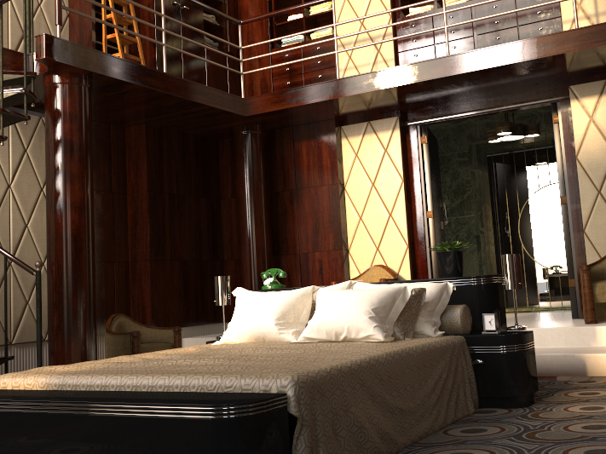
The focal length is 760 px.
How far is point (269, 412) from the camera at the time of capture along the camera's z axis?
2284 millimetres

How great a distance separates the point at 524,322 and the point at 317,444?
4.02m

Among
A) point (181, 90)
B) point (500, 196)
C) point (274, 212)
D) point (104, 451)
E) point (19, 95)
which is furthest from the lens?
point (500, 196)

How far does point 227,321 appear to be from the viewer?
24.6 feet

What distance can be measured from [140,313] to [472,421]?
391cm

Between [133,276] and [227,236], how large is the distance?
114 cm

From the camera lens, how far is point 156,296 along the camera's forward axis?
6.69 m

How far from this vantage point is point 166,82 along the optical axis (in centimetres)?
582

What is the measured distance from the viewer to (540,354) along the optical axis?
4843 millimetres

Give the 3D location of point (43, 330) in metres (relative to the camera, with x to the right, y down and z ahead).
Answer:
(-1.99, 0.80, 5.93)

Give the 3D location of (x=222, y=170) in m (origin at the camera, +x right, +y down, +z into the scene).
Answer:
(-0.81, -0.57, 7.62)

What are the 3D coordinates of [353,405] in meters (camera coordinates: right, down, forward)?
(0.17, 0.62, 2.64)

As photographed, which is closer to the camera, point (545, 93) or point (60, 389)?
point (60, 389)

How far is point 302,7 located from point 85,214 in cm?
268

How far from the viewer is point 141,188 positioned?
674 centimetres

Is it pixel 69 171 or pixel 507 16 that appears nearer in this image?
pixel 69 171

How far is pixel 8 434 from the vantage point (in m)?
2.67

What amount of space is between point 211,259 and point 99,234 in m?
1.26

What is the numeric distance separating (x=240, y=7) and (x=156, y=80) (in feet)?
7.89

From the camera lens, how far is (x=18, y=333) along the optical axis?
5.74 m

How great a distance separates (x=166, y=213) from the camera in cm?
689

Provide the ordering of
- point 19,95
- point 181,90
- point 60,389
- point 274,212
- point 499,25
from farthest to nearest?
point 274,212 → point 499,25 → point 181,90 → point 19,95 → point 60,389
